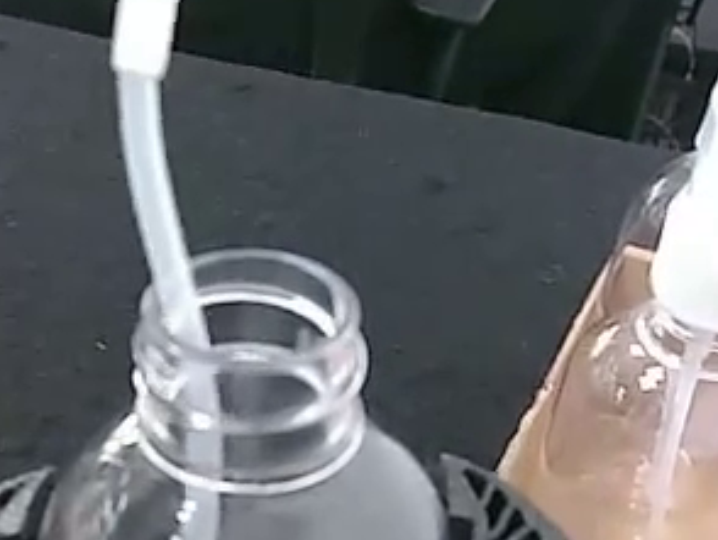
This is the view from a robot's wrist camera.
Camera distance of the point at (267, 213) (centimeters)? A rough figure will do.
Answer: The depth is 37 cm.
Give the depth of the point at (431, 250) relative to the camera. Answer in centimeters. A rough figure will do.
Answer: Its depth is about 36 cm.
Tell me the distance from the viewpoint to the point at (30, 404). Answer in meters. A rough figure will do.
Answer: It's roughly 0.30 m from the lens.
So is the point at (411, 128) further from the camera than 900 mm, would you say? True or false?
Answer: false
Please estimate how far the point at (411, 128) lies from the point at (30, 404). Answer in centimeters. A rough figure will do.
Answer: Around 18 cm.
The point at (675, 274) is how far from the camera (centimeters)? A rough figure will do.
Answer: 20 cm or so.
